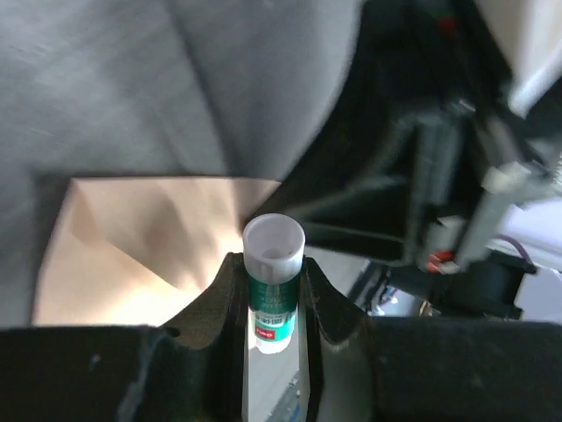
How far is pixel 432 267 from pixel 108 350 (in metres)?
0.15

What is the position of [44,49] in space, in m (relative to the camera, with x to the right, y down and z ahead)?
(-0.062, -0.042, 0.095)

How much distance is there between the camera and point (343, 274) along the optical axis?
34.6 centimetres

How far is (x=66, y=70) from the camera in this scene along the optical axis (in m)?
0.10

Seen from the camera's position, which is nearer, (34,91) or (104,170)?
(34,91)

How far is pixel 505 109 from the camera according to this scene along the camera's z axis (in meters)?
0.09

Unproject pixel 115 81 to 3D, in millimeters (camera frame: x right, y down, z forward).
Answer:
(-51, -40, 112)

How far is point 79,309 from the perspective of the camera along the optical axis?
0.13 metres

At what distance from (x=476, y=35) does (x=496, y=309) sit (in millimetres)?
324

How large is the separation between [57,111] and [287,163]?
124 millimetres

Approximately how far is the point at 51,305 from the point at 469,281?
364mm

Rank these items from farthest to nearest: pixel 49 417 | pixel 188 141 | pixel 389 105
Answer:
pixel 188 141 → pixel 389 105 → pixel 49 417

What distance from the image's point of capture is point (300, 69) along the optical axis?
0.19 meters

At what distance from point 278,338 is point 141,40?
0.12 metres

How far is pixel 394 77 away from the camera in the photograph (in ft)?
0.31

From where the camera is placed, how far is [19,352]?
0.105 feet

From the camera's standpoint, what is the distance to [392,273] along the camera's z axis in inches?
16.70

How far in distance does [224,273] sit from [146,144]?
0.176 feet

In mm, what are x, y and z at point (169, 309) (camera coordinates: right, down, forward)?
(-50, 44, 162)

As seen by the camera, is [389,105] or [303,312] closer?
[389,105]

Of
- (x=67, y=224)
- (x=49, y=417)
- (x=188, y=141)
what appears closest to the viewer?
(x=49, y=417)

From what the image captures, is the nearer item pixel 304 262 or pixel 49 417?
pixel 49 417

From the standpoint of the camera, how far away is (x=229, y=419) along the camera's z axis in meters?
0.09
